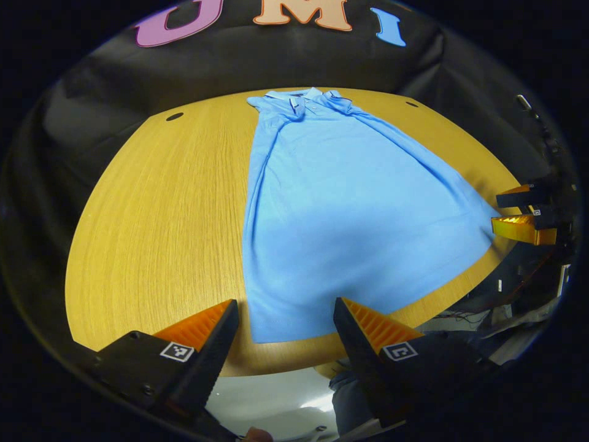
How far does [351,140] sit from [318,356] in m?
0.322

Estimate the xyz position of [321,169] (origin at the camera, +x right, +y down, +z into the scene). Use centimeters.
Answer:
(3.4, -7.4, 23.7)

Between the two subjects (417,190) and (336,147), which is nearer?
(417,190)

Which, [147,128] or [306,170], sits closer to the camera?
[306,170]

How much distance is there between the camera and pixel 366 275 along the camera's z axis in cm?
15.6

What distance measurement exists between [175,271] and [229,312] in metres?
0.080

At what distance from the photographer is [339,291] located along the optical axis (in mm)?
149

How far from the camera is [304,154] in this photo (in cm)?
25.5

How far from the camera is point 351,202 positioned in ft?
0.669

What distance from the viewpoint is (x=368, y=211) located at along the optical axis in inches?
7.76

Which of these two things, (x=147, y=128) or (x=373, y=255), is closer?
(x=373, y=255)

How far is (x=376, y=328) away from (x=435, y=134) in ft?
1.706

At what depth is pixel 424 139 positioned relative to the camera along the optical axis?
1.059ft

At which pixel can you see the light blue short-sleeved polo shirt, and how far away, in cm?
[348,209], 19.9 cm

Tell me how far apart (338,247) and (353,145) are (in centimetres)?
19.8

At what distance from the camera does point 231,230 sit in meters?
0.186

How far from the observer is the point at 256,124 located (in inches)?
12.85

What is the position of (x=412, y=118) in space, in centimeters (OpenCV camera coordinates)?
(33.3, -32.4, 40.3)
